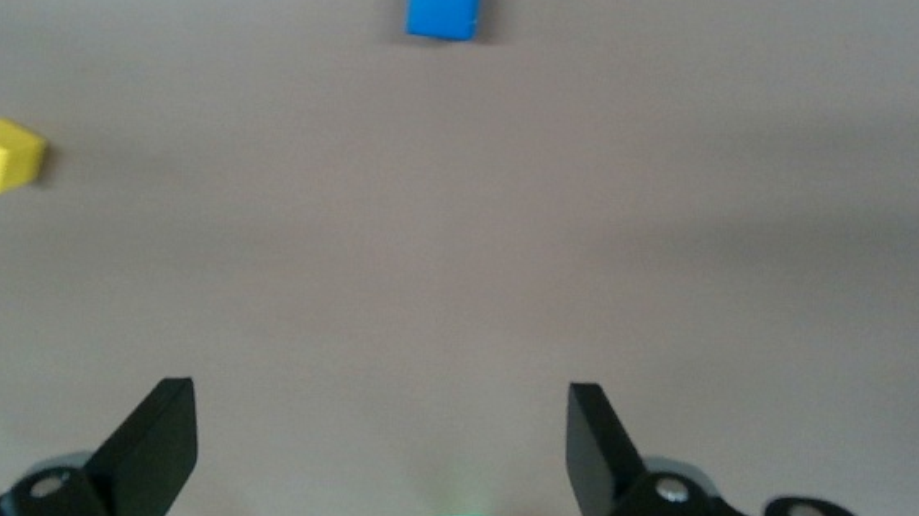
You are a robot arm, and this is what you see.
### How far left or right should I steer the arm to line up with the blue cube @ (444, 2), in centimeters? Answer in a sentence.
Seen from the wrist camera, the blue cube @ (444, 2) is offset from the fingertips by 2.5 centimeters to the right.

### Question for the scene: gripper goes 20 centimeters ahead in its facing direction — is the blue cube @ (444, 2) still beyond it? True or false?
true

